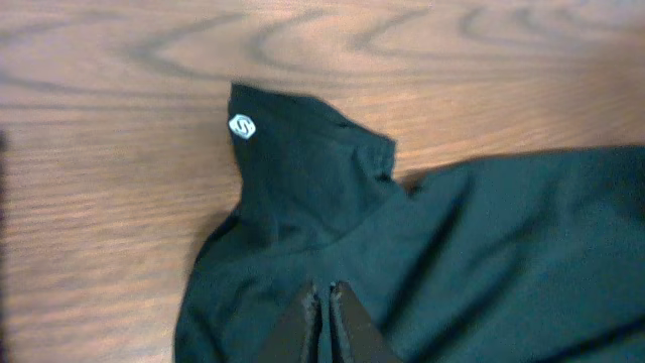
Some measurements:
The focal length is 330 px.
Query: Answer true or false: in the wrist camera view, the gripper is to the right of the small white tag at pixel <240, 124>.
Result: True.
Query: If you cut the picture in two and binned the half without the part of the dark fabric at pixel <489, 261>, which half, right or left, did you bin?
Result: Left.
